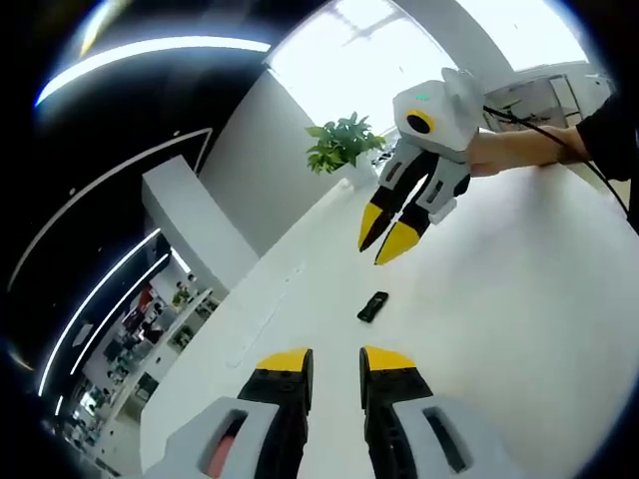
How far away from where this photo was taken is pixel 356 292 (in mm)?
292

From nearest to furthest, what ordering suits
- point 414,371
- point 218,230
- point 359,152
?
point 414,371
point 359,152
point 218,230

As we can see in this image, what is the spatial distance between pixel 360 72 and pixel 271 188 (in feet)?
6.938

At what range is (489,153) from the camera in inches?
6.11

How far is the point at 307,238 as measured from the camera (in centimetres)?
79.4

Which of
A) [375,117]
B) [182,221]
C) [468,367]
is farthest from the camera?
[182,221]

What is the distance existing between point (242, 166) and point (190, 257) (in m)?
1.698

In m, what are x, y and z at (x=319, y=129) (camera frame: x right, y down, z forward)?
(-0.044, -0.591, 0.902)

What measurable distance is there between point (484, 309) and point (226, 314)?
29.76 inches

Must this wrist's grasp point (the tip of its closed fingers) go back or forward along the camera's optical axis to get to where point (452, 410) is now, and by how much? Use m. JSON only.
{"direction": "back", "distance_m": 0.078}

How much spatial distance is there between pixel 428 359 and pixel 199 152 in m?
4.230

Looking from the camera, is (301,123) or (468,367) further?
(301,123)

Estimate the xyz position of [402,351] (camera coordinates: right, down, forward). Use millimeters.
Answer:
(65, 89, 164)

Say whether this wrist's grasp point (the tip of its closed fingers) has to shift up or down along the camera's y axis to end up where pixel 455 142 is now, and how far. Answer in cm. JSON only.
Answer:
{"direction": "up", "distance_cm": 13.9}

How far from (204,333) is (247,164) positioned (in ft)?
9.774

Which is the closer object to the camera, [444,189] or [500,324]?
[500,324]

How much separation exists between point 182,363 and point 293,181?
2.700 m

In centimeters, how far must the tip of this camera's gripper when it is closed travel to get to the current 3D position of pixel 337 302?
17.8

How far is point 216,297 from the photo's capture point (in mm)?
3062

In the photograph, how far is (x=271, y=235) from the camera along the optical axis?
12.180ft

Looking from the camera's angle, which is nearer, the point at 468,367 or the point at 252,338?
the point at 468,367

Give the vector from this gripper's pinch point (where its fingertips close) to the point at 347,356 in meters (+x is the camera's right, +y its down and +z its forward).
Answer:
(0.022, 0.059, 0.077)

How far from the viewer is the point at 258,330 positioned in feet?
1.295

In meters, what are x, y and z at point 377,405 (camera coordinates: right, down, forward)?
(0.018, 0.056, 0.061)

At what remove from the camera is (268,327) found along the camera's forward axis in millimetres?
378

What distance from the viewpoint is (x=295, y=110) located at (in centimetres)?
218.5

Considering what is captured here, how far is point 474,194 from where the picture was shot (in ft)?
0.906
